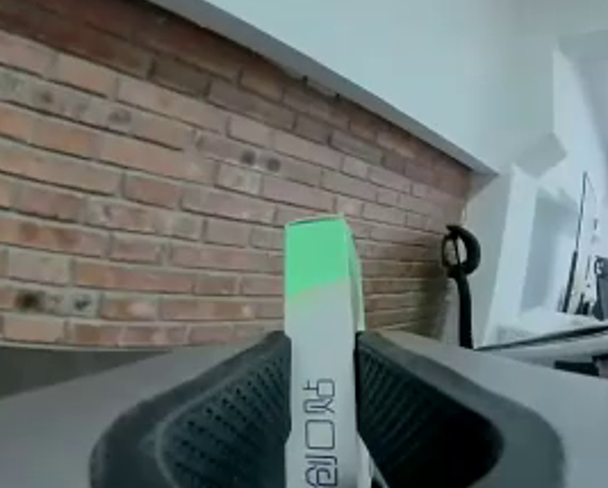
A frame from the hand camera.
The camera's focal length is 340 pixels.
larger camera distance point column 215, row 290 or point column 518, row 299:
point column 518, row 299
viewer distance to point column 83, row 242:
584 mm
distance point column 276, row 286 to point column 19, row 251:
569 mm
point column 46, row 21 z-depth:
438 mm
